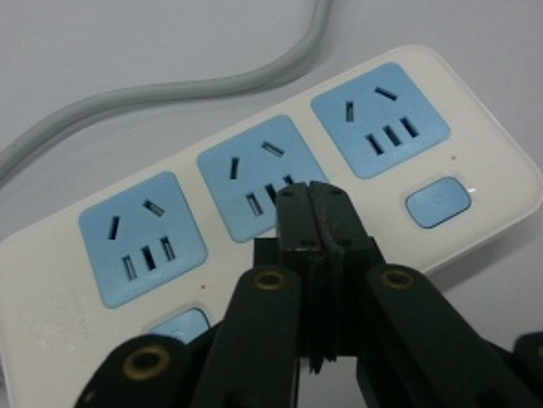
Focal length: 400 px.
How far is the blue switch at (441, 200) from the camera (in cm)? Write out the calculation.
Physical span ≈ 1.8 cm
Opposite edges: (412, 215), (464, 189)
Span in the image = √((464 - 412)² + (215 - 189)²) = 58 px
Depth = focal length · physical span / span in the image = 400 · 1.8 / 58 = 12.4 cm
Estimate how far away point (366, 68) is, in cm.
13.9
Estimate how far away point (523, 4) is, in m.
0.183
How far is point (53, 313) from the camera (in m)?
0.116
